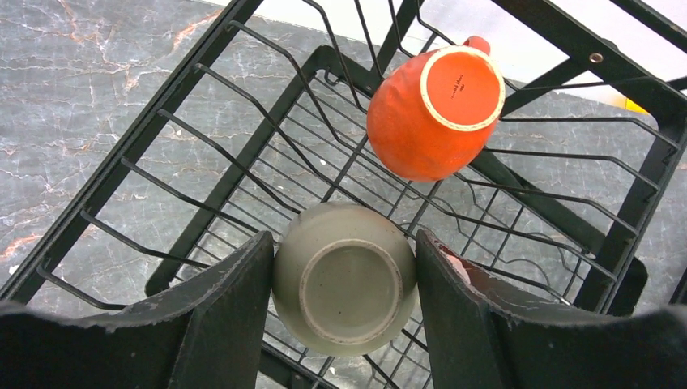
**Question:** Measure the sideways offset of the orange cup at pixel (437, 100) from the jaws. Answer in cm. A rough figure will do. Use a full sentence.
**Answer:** The arm's lateral step to align the jaws with the orange cup at pixel (437, 100) is 4 cm right.

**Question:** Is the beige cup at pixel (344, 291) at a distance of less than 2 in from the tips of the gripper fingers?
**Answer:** yes

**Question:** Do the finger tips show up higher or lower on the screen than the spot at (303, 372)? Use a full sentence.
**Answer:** The finger tips are higher in the shot.

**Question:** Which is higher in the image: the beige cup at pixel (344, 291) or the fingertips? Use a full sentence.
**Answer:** In the image, the fingertips appear higher than the beige cup at pixel (344, 291).

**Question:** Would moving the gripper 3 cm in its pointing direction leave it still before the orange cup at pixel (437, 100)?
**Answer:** yes

